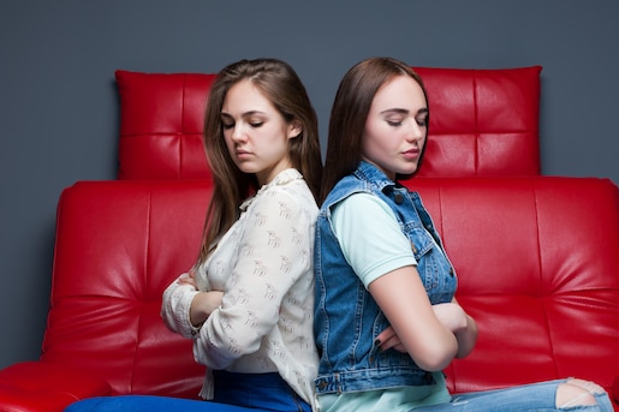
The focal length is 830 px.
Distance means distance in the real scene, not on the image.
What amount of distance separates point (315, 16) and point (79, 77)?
2.93 feet

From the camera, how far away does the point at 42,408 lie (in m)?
1.86

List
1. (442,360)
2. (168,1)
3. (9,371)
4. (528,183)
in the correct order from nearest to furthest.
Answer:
(442,360), (9,371), (528,183), (168,1)

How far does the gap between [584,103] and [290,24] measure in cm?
112

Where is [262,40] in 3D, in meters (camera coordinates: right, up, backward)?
(-0.17, 0.61, -3.03)

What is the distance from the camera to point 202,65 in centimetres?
301

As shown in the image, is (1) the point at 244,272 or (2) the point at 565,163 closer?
(1) the point at 244,272

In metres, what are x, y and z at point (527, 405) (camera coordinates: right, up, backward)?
(0.38, -0.35, -1.46)

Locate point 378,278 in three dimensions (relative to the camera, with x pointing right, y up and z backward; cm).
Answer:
(12, -13, -147)

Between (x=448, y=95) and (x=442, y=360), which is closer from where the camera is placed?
(x=442, y=360)

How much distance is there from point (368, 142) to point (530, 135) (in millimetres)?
1332

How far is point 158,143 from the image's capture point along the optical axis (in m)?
2.79

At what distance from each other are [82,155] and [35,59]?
1.30 feet

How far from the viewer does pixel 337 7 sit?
3.07 metres

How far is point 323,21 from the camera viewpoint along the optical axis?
3.06 m

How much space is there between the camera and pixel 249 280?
1566 mm

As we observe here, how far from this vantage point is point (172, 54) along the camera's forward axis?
9.89 feet

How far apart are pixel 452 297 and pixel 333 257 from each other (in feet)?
0.91

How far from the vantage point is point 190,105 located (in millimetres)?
2793

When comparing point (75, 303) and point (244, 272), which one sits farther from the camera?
point (75, 303)

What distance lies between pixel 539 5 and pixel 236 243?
1.87m

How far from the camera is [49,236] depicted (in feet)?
9.67

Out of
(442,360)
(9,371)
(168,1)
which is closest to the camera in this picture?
(442,360)
